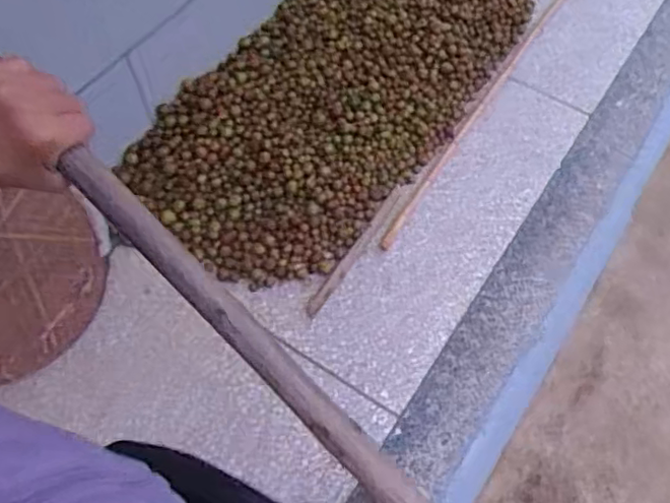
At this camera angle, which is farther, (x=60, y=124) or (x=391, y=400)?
(x=391, y=400)

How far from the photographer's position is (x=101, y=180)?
1.555 feet

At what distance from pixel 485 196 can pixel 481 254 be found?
0.554 ft

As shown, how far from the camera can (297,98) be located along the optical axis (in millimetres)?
1680

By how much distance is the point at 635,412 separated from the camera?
1.49 meters

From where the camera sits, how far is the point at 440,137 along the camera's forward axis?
5.472 feet

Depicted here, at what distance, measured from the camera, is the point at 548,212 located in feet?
5.19

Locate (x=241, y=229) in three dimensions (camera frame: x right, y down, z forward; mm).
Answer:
(-223, -53, 1525)

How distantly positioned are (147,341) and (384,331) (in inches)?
20.70

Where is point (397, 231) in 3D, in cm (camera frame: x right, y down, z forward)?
(15.2, -4.9, 154.7)

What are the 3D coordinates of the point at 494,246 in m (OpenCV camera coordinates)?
(0.389, -0.012, 1.535)

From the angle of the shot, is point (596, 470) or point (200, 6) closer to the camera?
point (596, 470)

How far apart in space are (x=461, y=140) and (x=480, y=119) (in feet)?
0.29

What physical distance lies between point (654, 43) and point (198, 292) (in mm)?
1849

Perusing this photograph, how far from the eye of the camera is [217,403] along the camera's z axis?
1357 millimetres

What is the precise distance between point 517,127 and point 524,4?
1.520 ft

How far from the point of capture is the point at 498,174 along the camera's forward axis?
164.0 centimetres

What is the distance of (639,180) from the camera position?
1751 millimetres

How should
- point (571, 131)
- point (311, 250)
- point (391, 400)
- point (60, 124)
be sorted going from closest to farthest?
point (60, 124) < point (391, 400) < point (311, 250) < point (571, 131)

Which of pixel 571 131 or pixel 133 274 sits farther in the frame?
pixel 571 131

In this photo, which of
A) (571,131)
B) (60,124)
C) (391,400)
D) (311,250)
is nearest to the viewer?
(60,124)

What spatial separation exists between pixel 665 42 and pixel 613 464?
125.4 centimetres

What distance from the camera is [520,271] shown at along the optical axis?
1499 millimetres
